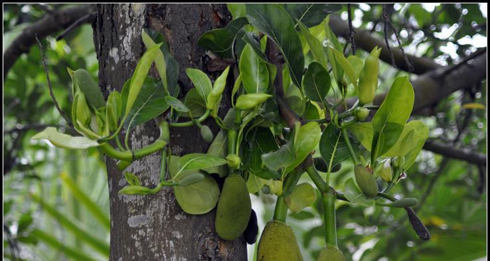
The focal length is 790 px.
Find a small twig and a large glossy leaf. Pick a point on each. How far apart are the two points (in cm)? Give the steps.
Small twig: pixel (50, 86), depth: about 140.0 cm
Large glossy leaf: pixel (279, 34), depth: about 128.4 cm
Difference across the image: about 40.8 cm
Depth difference = 140.0 - 128.4 = 11.6 cm
Total distance = sqrt(difference across the image^2 + depth difference^2) = sqrt(40.8^2 + 11.6^2) = 42.4 cm
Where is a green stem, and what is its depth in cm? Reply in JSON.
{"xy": [329, 217], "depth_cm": 122.8}
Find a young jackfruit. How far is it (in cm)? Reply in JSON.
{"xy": [233, 208], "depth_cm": 123.2}
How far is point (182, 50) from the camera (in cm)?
135.9
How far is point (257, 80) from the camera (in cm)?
124.9
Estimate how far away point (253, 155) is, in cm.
128.7
